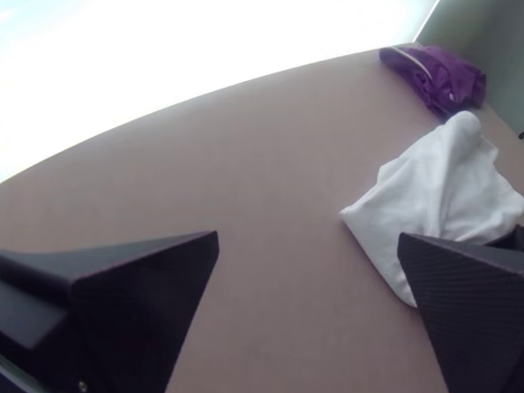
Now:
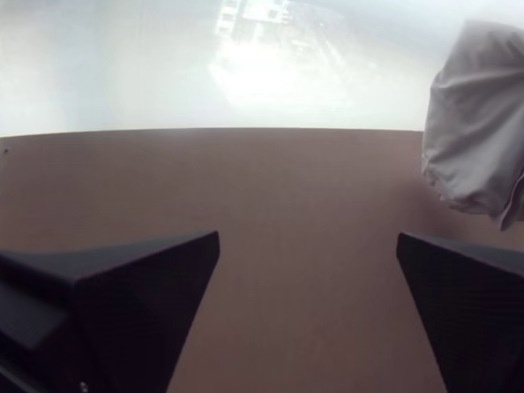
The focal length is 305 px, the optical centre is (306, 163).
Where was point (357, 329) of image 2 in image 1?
[302, 333]
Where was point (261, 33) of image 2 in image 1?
[99, 19]
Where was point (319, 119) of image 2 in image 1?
[206, 87]
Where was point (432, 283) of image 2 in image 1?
on the gripper
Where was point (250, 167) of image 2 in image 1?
[116, 177]
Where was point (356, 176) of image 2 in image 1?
[248, 139]
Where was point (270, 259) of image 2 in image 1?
hidden
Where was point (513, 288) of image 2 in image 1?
on the gripper
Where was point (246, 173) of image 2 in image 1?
[113, 187]
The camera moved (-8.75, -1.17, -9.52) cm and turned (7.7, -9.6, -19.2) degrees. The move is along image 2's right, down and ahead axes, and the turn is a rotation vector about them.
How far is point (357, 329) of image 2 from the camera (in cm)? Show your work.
In image 1: (302, 333)
Lens distortion: too large to triangulate
Depth by eye ≈ 34.0 cm
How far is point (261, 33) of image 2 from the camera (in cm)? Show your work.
In image 1: (99, 19)
Lens distortion: too large to triangulate
Depth by eye ≈ 50.9 cm
